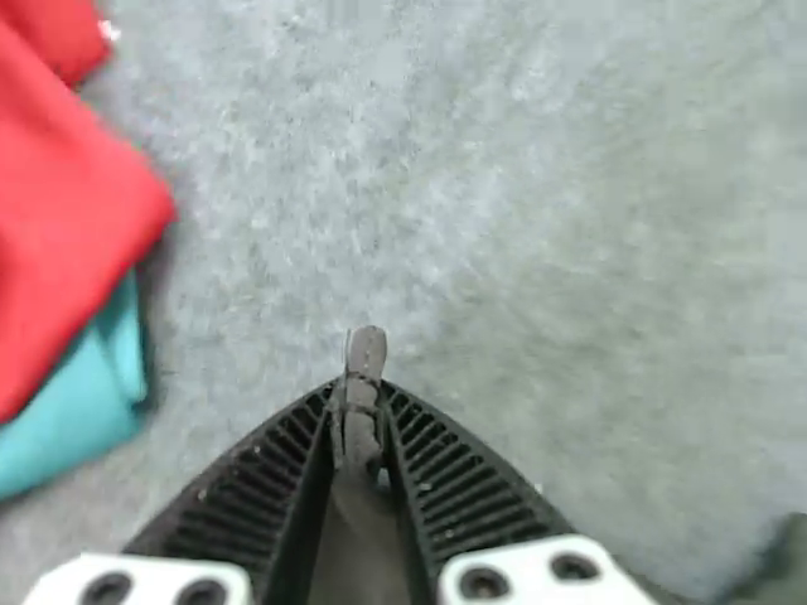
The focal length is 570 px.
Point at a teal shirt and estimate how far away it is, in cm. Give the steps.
Position in the image: (76, 403)
Endpoints: (51, 372), (129, 436)
Span in the image = sqrt((129 - 51)^2 + (436 - 372)^2) = 101 px
Real span: about 2.7 cm
Distance = focal length * real span / span in the image = 570 * 2.7 / 101 = 15.2 cm
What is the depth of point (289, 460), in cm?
10.0
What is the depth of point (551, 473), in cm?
19.2
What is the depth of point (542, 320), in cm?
18.9
